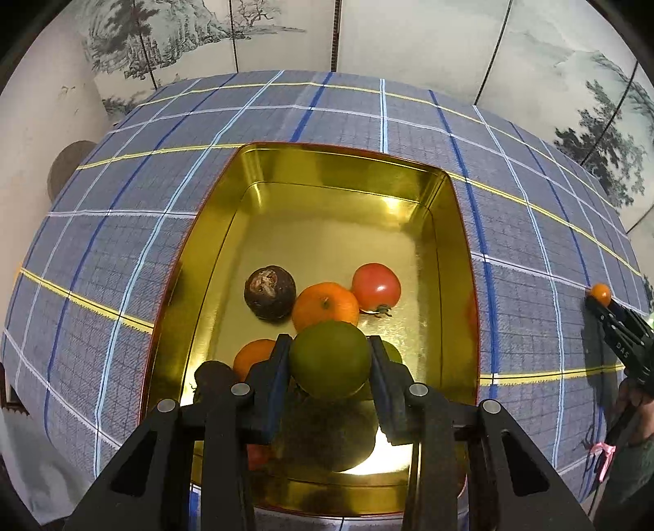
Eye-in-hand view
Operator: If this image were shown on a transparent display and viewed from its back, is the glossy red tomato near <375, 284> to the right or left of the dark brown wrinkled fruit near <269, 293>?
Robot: left
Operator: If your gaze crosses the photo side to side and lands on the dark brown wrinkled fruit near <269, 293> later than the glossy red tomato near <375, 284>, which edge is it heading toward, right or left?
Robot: left
